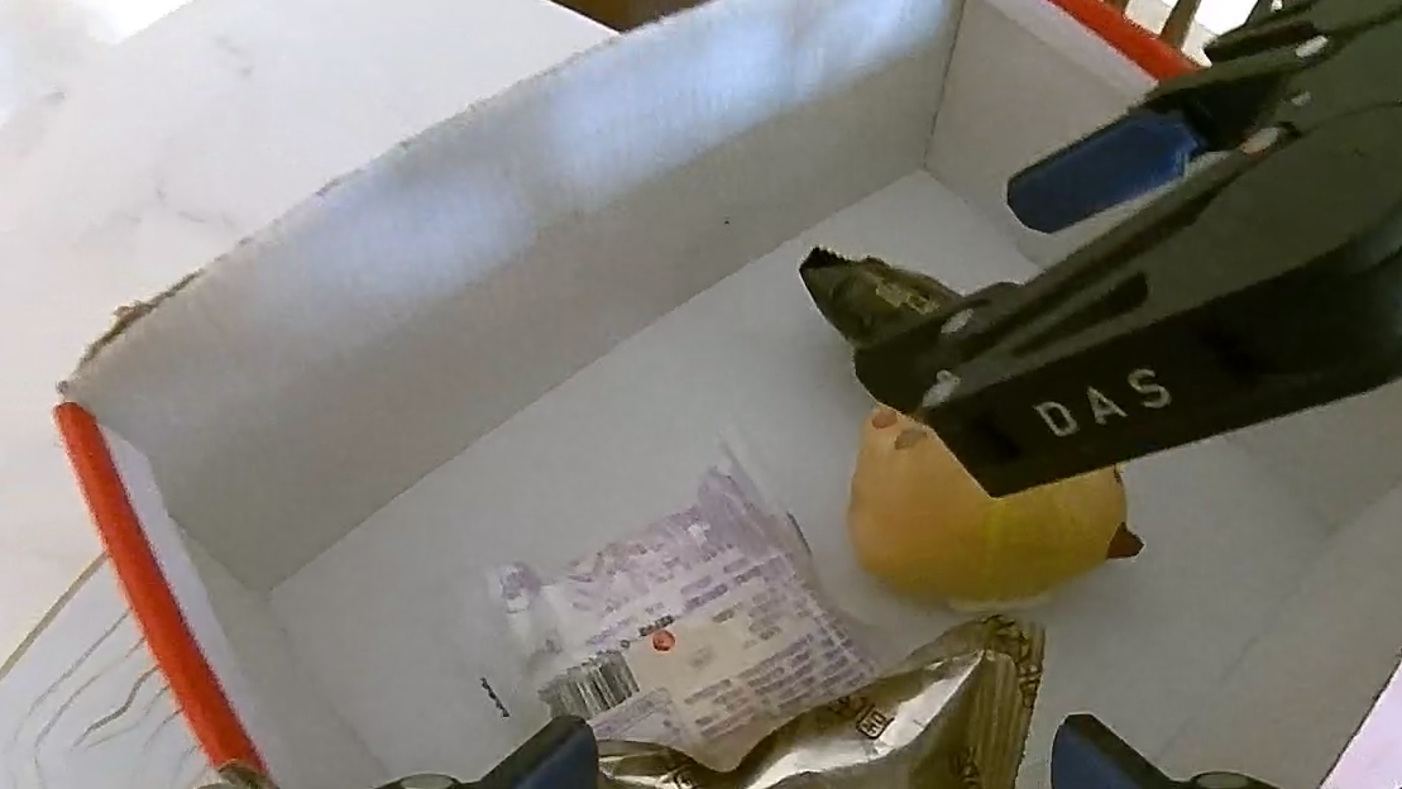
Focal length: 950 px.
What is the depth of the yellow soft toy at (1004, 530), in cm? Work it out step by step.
True span ≈ 7.1 cm
Edge pixels: (849, 490), (1109, 558)
Span in the image = √((1109 − 849)² + (558 − 490)²) = 269 px
Distance = focal length × true span / span in the image = 950 × 7.1 / 269 = 25.1 cm
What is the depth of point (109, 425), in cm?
15.9
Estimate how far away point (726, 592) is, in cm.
21.5
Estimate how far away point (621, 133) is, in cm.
22.4
